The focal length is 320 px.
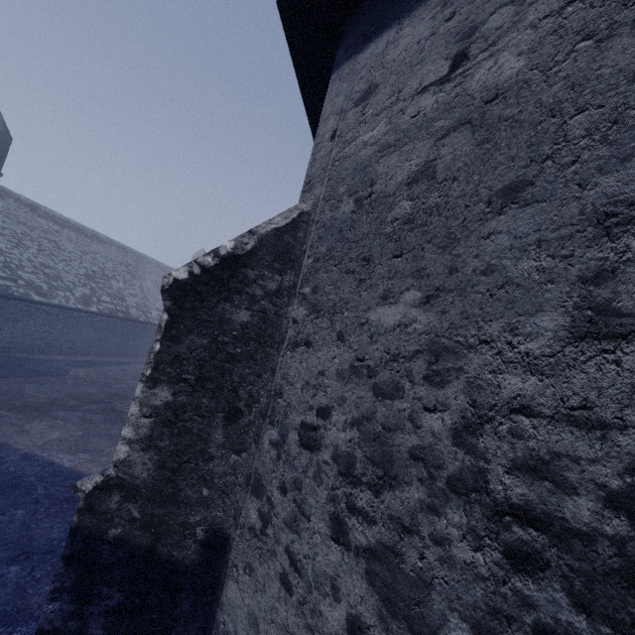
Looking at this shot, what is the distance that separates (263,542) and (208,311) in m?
1.90

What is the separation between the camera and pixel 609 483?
42.9 inches

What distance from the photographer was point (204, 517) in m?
2.74

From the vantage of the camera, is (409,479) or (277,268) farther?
(277,268)

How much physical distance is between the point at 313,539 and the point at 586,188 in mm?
2388

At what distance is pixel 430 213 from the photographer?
1961 millimetres

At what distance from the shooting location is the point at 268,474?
8.32 ft

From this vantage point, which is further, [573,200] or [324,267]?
[324,267]

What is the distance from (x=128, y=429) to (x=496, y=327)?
289 centimetres

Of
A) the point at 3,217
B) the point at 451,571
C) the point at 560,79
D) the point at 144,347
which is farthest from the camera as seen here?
the point at 144,347

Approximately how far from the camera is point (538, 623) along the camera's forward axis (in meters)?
1.14

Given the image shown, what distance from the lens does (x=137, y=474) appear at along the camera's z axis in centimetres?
271

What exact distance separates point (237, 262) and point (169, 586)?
2.82 metres

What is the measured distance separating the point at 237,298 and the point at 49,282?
21354mm

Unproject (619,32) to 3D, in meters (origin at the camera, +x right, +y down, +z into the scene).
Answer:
(1.34, -1.27, 1.41)

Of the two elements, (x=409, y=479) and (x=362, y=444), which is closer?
(x=409, y=479)

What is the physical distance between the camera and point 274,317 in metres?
2.95

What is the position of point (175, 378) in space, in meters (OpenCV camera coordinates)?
(-1.25, 0.53, 2.78)

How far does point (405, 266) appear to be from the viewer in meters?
2.01

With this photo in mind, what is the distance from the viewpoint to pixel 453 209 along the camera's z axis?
1.84m

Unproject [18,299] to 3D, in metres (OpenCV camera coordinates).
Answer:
(-14.88, -0.91, 15.79)

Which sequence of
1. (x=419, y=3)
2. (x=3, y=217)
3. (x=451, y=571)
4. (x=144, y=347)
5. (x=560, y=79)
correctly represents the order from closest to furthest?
(x=451, y=571) < (x=560, y=79) < (x=419, y=3) < (x=3, y=217) < (x=144, y=347)

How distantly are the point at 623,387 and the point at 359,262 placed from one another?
158 centimetres
